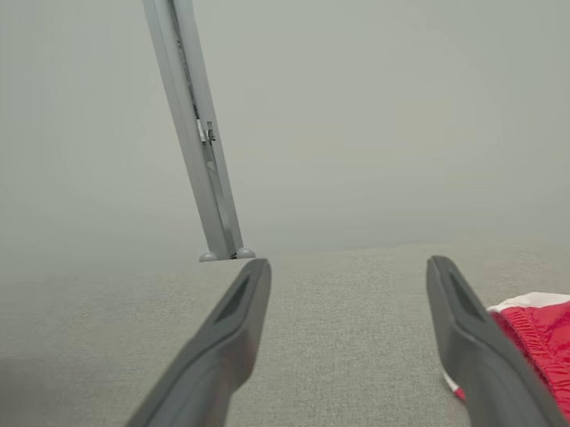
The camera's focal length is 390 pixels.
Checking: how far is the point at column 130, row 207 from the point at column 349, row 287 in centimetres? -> 56 centimetres.
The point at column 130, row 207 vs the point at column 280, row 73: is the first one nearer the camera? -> No.
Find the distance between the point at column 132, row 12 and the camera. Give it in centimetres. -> 68 centimetres.
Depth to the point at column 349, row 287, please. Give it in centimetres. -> 40 centimetres.
